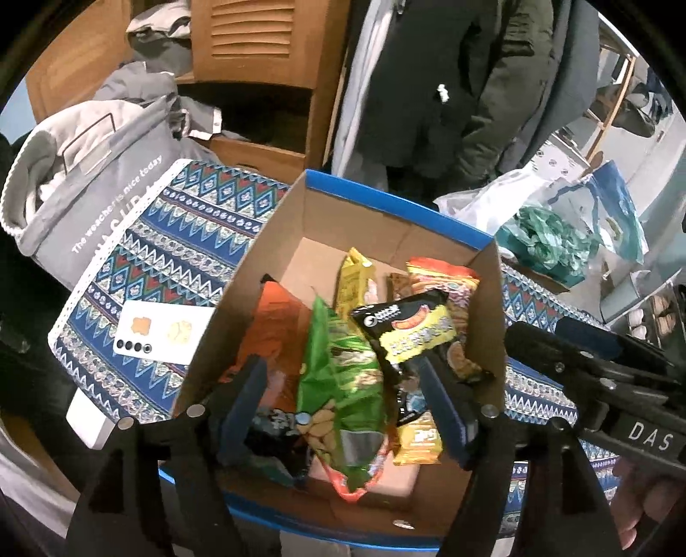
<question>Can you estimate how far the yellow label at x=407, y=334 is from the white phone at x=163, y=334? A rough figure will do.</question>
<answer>About 11 in.</answer>
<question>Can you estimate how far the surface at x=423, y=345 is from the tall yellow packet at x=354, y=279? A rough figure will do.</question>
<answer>About 4 in.</answer>
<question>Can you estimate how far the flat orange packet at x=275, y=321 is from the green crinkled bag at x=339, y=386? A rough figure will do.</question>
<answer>About 3 in.</answer>
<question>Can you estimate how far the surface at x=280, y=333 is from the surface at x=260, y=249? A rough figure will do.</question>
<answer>About 3 in.</answer>
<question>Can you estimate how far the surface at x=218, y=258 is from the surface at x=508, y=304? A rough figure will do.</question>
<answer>About 17 in.</answer>
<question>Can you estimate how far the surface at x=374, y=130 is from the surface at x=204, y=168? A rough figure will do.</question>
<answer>About 13 in.</answer>
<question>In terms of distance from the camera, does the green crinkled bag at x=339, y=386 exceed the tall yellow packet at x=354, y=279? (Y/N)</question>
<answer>N.</answer>
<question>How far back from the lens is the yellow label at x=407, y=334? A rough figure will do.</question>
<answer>About 8 in.</answer>
